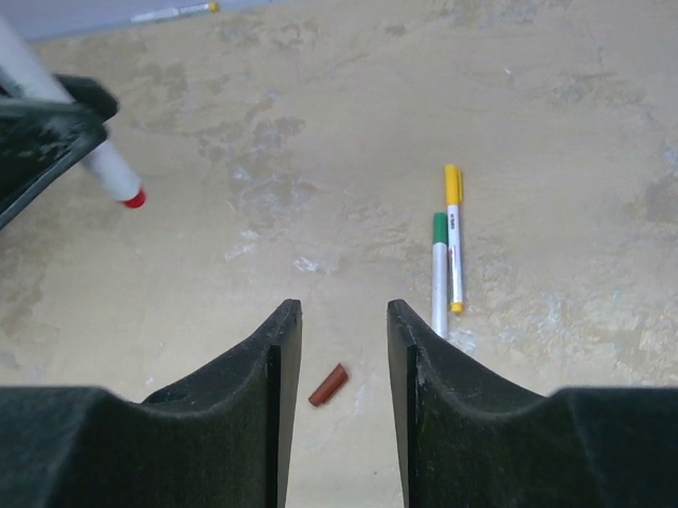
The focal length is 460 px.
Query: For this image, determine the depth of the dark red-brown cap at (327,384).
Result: about 396 mm
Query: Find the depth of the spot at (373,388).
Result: about 395 mm
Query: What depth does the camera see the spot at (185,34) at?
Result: about 592 mm
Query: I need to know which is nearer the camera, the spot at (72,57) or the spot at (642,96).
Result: the spot at (642,96)
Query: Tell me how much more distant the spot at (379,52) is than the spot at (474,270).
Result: about 104 mm
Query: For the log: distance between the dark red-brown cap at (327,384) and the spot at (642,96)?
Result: about 398 mm
